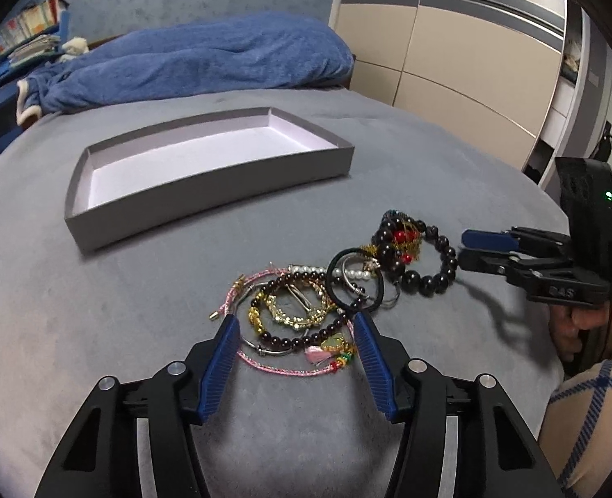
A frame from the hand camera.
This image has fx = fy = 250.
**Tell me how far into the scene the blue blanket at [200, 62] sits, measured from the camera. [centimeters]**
67.0 centimeters.

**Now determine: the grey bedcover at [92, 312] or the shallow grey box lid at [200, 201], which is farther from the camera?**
the shallow grey box lid

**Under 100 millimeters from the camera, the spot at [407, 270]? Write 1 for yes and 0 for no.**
0

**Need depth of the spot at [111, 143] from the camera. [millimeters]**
The camera is 236 millimeters from the spot at [111, 143].

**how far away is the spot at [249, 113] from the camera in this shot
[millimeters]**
About 346 millimeters from the camera.

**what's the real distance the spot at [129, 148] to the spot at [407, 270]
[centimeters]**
Roughly 35.6 centimeters in a straight line.

